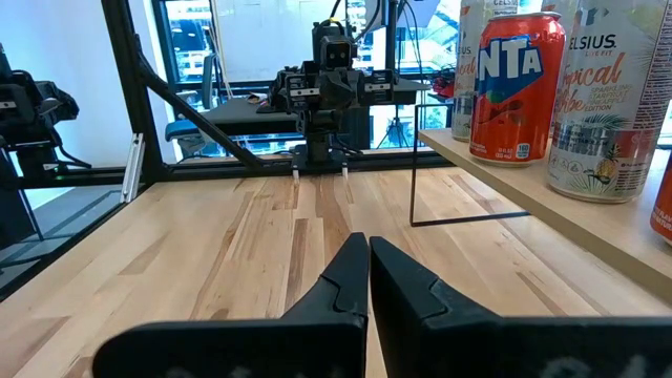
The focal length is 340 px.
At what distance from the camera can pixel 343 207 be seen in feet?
1.932

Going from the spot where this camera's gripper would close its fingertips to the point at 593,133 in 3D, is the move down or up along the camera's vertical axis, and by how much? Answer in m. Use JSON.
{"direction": "up", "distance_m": 0.053}

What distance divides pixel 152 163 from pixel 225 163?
0.499 feet

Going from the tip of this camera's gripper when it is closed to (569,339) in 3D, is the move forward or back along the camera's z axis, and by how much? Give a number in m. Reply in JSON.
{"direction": "back", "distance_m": 0.074}

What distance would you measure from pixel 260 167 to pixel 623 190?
658 millimetres

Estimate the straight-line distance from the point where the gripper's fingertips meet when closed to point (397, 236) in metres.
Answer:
0.389

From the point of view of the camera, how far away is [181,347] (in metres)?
0.035

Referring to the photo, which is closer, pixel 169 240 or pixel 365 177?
pixel 169 240

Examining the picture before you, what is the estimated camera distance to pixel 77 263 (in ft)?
1.472

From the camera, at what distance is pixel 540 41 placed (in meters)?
0.256

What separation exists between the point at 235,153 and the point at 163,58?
327.4 centimetres

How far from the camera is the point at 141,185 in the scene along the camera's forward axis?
719mm

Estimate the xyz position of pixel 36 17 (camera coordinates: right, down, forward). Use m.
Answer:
(-2.080, -1.169, 2.301)

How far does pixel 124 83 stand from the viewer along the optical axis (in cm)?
66.8

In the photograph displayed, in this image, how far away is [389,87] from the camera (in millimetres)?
600

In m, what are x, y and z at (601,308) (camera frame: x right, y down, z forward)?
(0.261, 0.120, 0.340)

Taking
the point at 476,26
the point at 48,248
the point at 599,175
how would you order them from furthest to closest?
the point at 48,248
the point at 476,26
the point at 599,175

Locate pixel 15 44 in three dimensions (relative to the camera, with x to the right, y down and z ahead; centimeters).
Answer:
(-217.2, -96.0, 225.0)

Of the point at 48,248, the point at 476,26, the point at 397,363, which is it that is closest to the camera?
the point at 397,363

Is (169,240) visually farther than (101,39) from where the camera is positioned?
No

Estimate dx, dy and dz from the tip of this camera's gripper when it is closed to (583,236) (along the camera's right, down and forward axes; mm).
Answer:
(130, 9, 87)

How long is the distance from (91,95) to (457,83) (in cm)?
306.3

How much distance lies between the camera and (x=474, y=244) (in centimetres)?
46.3

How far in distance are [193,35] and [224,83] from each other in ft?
1.836

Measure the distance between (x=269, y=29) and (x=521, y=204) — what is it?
11.132 ft

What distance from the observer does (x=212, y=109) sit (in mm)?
1395

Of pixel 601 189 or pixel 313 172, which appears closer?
pixel 601 189
